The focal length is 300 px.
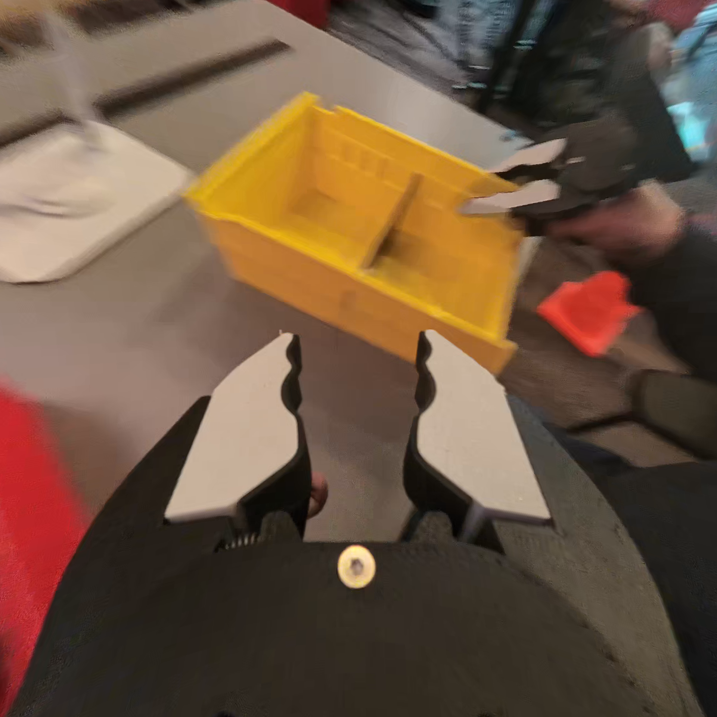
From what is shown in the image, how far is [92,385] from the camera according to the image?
26.2cm

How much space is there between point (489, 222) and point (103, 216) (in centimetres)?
43.8

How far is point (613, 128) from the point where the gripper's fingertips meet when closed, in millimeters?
319

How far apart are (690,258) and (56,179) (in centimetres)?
66.6

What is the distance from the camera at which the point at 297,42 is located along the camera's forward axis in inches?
23.28

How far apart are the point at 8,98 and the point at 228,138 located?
10.53 inches

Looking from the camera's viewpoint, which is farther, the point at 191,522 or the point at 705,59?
the point at 705,59

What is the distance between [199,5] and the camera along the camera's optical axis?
1.80m

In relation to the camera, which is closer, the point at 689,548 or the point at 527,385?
the point at 689,548

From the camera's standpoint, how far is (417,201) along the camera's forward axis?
1.221 ft

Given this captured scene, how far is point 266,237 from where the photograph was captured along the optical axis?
0.24m

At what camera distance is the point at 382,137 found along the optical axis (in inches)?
13.17

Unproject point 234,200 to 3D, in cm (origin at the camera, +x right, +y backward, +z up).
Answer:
(-11.7, -28.4, 14.9)

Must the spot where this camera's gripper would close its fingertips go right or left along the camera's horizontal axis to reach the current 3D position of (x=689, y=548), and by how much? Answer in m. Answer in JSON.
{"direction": "right", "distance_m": 0.205}

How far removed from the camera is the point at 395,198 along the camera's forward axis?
0.38 meters

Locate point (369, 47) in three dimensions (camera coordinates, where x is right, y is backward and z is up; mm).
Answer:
(82, -2230, 2304)

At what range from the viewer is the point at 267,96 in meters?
0.49

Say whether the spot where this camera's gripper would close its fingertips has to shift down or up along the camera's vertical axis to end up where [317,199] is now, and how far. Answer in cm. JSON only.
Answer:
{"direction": "up", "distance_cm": 20.4}

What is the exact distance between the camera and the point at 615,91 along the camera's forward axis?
0.662 ft

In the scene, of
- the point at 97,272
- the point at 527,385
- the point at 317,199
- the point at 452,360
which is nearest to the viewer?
the point at 452,360

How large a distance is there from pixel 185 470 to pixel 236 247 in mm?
245

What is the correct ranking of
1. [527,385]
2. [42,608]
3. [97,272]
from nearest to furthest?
[42,608] → [97,272] → [527,385]

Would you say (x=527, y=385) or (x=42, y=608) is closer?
(x=42, y=608)

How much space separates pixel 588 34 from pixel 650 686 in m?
3.04

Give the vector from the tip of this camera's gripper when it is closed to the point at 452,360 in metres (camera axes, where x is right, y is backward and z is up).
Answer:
(0.032, 0.038, -0.011)

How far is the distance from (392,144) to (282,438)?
0.37 m

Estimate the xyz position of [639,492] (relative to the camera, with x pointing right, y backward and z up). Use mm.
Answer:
(221, -236, -105)
